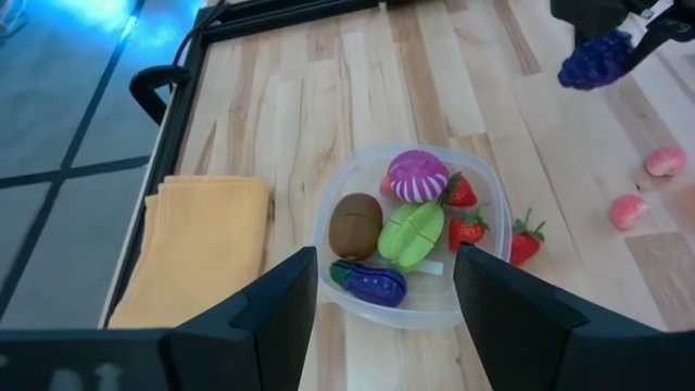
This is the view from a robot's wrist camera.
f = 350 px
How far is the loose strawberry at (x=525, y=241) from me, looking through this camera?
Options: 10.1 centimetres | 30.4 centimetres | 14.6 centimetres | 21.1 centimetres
30.4 centimetres
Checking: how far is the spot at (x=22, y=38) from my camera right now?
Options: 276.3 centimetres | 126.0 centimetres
276.3 centimetres
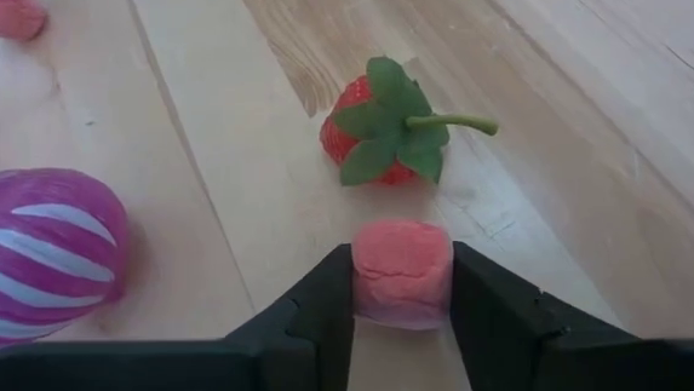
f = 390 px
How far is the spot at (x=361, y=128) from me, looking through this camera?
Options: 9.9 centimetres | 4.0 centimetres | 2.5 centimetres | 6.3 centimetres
9.9 centimetres
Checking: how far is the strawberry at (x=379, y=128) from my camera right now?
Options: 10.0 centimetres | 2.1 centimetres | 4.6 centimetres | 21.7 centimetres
10.0 centimetres
